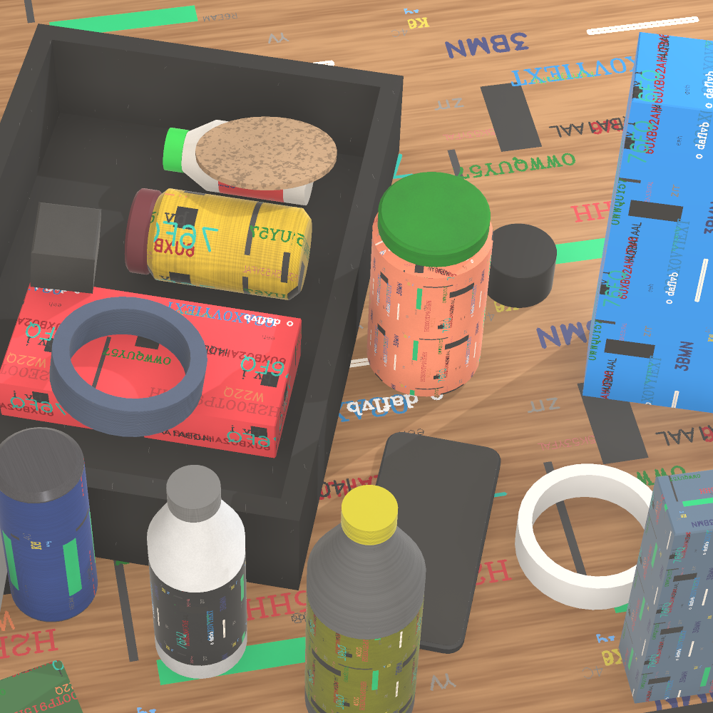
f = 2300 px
Less than 3 metres between the lens and the block at (65, 247)? (Y/N)

Y

Range to the cylinder at (521, 265), in meters?

1.55

Depth to pixel (453, 202), please. Use meters.

1.43

Is the box at (149, 369) in excess of 0.7 metres from the lens? (Y/N)

Y

Which one is less deep in the scene, pixel (620, 190) or pixel (341, 90)?

pixel (620, 190)

Looking at this photo, what's the depth of pixel (440, 222), in meters?

1.42

